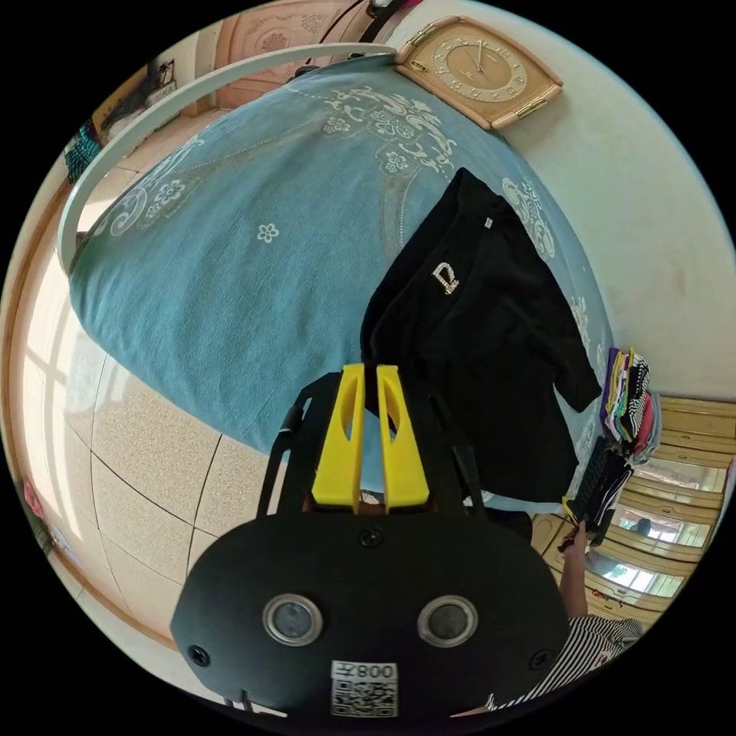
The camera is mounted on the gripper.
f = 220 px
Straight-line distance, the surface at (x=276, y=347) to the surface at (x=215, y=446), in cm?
Estimated: 58.6 cm.
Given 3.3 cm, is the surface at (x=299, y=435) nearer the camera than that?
No.
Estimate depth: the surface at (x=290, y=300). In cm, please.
Somewhere near 16.9 cm.
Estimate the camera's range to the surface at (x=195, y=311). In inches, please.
Roughly 5.4 in from the viewpoint.
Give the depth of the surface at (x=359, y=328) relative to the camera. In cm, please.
It's 19.1 cm away.
